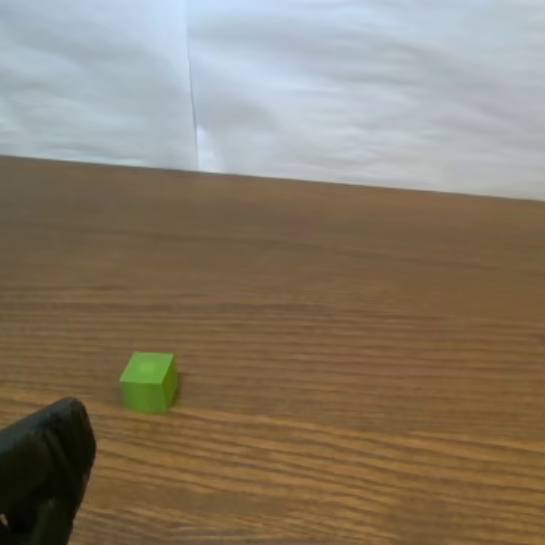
Prompt: Could you work out how far sideways the hand must move to line up with the green cube at column 149, row 380? (Unit: inches)
Response: left: 4.6

Prompt: How far in front of the tool tip does the green cube at column 149, row 380 sit along the tool axis, ignoring sideways offset? (Unit: inches) Number only.
Response: 6.4

